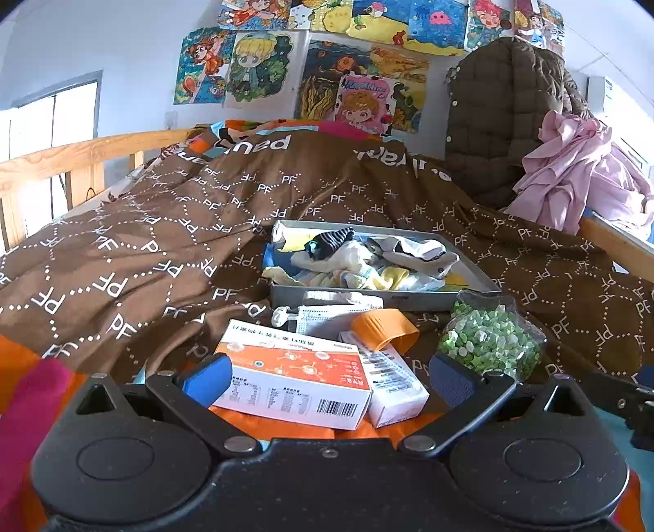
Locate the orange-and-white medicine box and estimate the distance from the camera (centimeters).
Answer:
(294, 375), 21.9 centimeters

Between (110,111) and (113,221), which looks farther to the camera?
(110,111)

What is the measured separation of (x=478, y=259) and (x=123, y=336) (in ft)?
2.035

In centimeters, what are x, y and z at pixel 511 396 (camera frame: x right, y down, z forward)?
(5.7, 3.6, 8.0)

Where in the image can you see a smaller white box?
(389, 379)

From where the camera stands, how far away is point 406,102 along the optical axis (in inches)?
42.90

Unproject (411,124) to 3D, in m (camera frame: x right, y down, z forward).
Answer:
(0.341, -0.666, 1.136)

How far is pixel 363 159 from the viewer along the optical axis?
76.5 cm

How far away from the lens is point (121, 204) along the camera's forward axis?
45.7 cm

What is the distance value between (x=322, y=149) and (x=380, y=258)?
0.475 metres

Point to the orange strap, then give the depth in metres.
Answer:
[385, 327], 0.307 metres

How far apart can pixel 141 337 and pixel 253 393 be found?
14.2 cm

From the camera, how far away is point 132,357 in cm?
23.3

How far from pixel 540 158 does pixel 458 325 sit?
0.603 meters

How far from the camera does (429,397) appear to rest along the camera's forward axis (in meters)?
0.293

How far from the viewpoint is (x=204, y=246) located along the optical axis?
0.403m

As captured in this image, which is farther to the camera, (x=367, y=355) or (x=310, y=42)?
(x=310, y=42)

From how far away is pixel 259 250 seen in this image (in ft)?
1.654

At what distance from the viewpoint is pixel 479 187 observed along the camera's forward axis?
0.826 m

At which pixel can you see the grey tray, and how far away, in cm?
[385, 297], 38.7 cm

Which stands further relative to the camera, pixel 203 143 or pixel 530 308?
pixel 203 143
